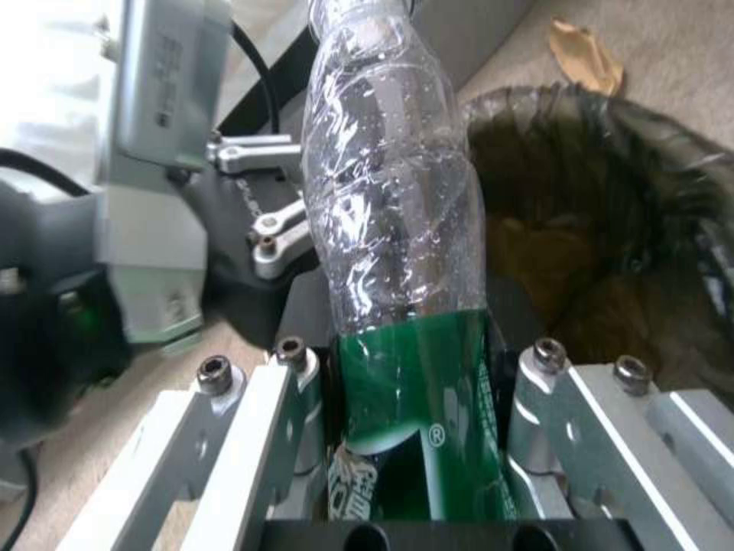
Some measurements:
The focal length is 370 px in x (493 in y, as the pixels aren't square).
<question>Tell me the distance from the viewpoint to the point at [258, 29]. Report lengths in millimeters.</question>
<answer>634 mm</answer>
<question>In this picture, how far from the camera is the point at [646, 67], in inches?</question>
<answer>24.5 in</answer>
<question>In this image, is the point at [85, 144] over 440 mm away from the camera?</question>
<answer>yep</answer>
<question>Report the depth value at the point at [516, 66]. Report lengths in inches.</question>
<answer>30.9 in</answer>
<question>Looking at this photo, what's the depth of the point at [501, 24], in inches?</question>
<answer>32.4 in</answer>
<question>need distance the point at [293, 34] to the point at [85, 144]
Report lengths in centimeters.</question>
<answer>38.1 cm</answer>
